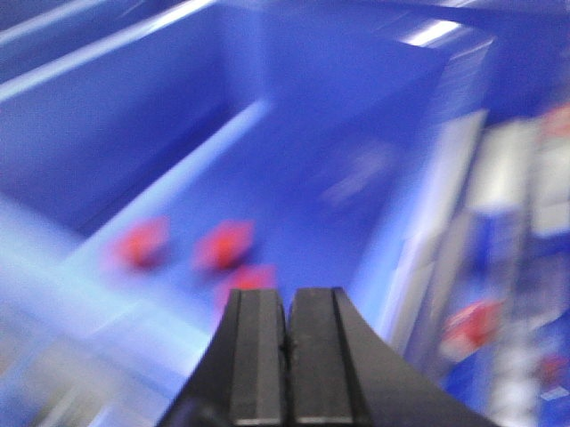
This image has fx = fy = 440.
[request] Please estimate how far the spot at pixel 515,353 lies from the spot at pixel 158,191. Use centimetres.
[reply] 42.4 cm
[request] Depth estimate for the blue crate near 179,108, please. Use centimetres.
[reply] 58.2 cm
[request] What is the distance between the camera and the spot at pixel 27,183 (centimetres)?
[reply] 41.1 cm
